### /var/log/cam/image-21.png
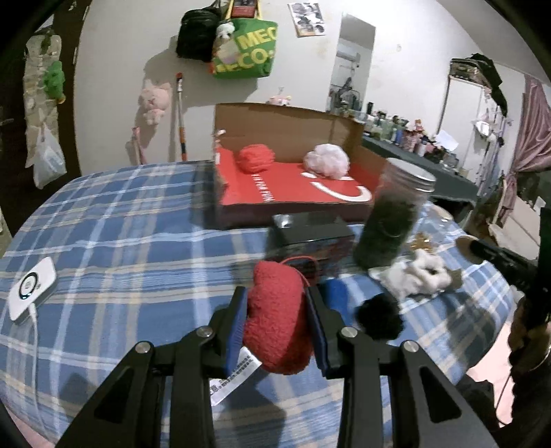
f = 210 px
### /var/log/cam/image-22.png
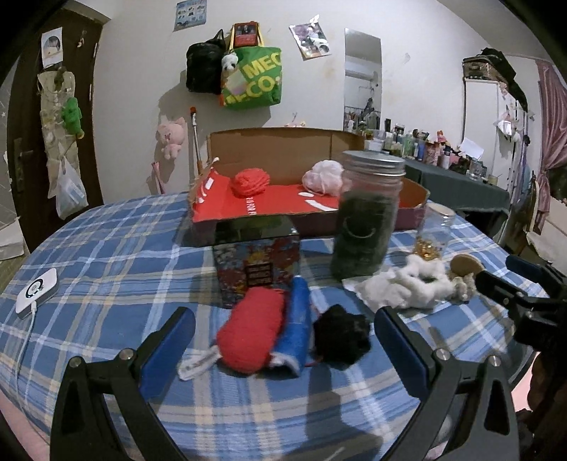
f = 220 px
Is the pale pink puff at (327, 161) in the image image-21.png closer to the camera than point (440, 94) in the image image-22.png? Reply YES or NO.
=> YES
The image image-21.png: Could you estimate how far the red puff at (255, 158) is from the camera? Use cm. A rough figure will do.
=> 39 centimetres
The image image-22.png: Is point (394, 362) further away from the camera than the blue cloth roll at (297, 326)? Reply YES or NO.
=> NO
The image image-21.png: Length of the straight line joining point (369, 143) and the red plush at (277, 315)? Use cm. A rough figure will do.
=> 119 centimetres
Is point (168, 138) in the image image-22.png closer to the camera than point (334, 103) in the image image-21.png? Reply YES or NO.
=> YES
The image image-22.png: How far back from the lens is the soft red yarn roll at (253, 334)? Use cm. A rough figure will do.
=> 13 centimetres
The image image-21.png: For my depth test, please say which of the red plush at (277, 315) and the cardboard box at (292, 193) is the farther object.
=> The cardboard box
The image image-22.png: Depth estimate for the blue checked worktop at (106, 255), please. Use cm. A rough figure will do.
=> 24 centimetres
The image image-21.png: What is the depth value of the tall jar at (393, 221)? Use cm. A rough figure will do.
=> 19 centimetres
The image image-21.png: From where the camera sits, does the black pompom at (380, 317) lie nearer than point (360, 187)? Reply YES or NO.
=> YES
